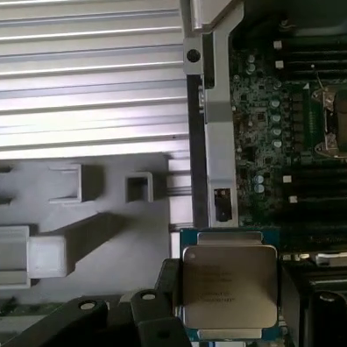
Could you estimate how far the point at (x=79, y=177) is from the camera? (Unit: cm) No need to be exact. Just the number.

34

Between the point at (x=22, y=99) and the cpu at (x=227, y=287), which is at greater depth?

point at (x=22, y=99)

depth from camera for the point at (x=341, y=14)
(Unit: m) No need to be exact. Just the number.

0.31

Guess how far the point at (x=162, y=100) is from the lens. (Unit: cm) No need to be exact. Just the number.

38

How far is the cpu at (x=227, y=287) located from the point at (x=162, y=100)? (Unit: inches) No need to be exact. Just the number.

11

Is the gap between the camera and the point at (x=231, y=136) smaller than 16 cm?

no

